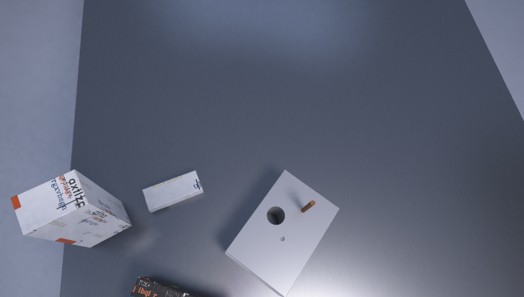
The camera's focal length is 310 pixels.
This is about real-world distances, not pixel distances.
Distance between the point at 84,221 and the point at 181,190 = 4.4 inches
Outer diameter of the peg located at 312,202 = 0.2 inches
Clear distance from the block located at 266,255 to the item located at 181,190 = 2.6 inches
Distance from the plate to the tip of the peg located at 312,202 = 1.7 inches
